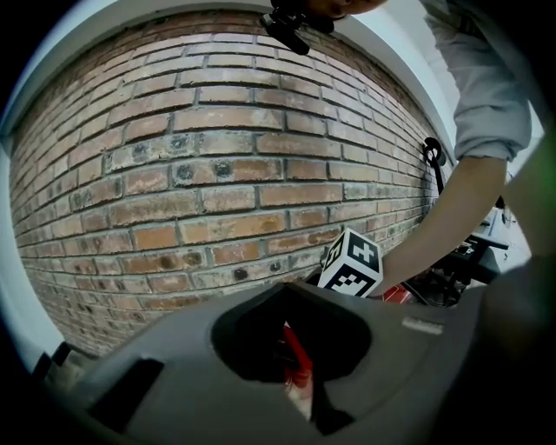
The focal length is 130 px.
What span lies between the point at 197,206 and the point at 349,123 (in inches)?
18.54

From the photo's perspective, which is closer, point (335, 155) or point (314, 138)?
point (314, 138)

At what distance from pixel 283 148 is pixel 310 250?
0.27 metres

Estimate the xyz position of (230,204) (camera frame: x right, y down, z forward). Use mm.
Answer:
(-101, -34, 261)

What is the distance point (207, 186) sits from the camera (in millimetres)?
239

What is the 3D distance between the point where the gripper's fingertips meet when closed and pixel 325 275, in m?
0.08

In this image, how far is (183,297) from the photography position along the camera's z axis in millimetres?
258

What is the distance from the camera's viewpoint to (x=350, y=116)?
0.31 meters

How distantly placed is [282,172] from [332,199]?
157mm

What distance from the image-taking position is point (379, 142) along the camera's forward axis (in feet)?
1.22

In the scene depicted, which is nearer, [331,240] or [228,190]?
[228,190]

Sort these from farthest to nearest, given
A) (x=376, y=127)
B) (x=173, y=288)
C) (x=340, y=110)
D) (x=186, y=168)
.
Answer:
1. (x=376, y=127)
2. (x=340, y=110)
3. (x=173, y=288)
4. (x=186, y=168)

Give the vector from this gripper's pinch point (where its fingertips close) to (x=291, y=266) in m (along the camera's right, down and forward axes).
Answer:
(0.024, 0.069, 0.230)

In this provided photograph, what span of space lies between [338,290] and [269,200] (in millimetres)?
217

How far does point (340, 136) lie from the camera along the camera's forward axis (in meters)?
0.31

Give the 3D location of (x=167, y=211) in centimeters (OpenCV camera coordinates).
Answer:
(-22.9, -1.9, 21.9)

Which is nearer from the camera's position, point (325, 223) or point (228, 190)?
point (228, 190)

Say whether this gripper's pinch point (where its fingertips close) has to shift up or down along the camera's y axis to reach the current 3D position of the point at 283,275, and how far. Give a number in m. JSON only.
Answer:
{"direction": "down", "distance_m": 0.096}

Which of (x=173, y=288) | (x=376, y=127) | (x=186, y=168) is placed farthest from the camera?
(x=376, y=127)

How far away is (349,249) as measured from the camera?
0.505 ft

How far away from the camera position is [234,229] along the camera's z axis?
0.897 feet

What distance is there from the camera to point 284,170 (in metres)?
0.28

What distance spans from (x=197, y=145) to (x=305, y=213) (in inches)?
11.19

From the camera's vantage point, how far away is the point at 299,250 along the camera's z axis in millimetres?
339

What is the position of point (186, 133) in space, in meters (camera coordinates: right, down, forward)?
(-0.188, -0.177, 0.202)

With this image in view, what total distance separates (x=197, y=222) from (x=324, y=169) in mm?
326

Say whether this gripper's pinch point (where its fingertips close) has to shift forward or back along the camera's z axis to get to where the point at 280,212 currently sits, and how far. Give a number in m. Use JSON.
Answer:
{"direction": "forward", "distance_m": 0.190}
